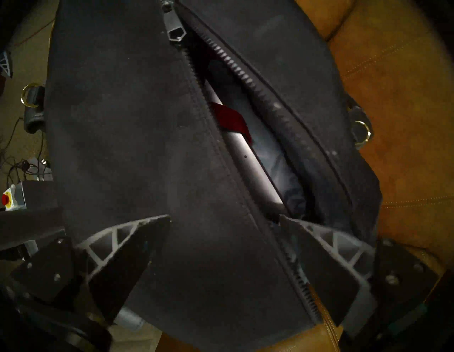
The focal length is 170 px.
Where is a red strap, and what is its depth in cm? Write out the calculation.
Position in the image: (230, 120)
Endpoints: (227, 129), (238, 112)
Size in the image = √((238 - 227)² + (129 - 112)²) = 20 px
Real size ≈ 2.6 cm
Depth = focal length · real size / size in the image = 170 · 2.6 / 20 = 22.1 cm
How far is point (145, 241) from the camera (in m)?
0.083
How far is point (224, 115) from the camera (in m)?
0.206
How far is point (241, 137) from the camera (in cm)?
21.3
